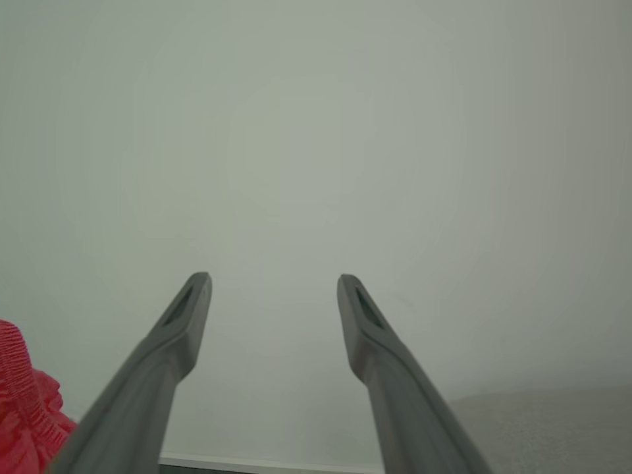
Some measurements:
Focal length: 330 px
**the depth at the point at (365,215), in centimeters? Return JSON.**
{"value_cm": 55.8}

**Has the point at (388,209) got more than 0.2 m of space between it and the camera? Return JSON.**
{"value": true}

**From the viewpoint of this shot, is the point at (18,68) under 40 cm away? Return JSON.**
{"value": false}

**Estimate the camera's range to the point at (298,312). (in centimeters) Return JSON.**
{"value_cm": 59.9}

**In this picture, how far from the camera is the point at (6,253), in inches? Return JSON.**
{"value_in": 24.9}

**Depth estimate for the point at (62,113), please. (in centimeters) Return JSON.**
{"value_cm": 56.8}

